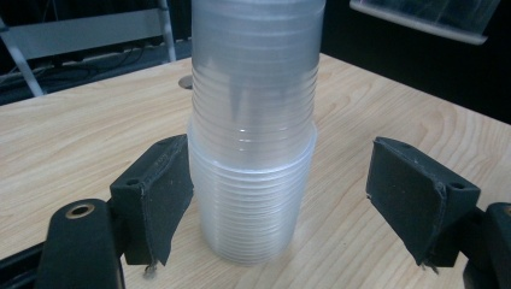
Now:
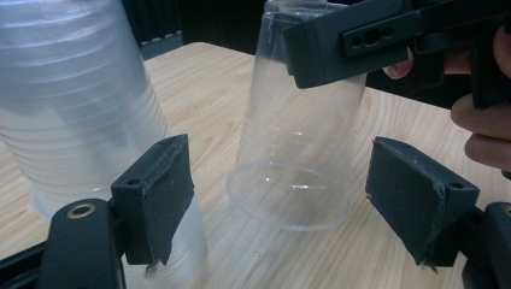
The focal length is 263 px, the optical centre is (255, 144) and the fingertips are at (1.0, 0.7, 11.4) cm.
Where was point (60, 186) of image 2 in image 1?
[212, 123]
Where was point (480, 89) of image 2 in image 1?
out of view
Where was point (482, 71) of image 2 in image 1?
out of view
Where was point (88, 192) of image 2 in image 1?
[236, 142]
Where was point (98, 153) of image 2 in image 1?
[258, 109]
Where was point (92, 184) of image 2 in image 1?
[239, 134]
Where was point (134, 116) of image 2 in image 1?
[300, 85]
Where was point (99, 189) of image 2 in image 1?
[243, 141]
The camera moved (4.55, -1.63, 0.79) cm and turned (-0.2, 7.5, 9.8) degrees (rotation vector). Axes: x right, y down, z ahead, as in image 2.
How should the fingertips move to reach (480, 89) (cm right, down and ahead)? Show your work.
Same point in image 1: out of view, so can't triangulate
Depth by eye: about 10.2 cm
Right of the camera = (x - centre x) * depth / focal length = (480 - 255) * 10.2 / 263 = 8.7 cm
Down from the camera = (y - centre y) * depth / focal length = (89 - 144) * 10.2 / 263 = -2.1 cm
From the fingertips = (right, down, depth) - fingertips = (8.7, -2.1, 10.2) - (1.0, 0.7, 11.4) = (7.7, -2.8, -1.2) cm
Between the fingers? no
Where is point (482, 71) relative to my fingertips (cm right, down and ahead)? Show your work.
Same point in image 1: out of view, so can't triangulate
Depth by eye: about 9.9 cm
Right of the camera: about 8.7 cm
Down from the camera: about -2.8 cm
From the fingertips = (right, down, depth) - fingertips = (8.7, -2.8, 9.9) - (1.0, 0.7, 11.4) = (7.7, -3.5, -1.5) cm
Between the fingers? no
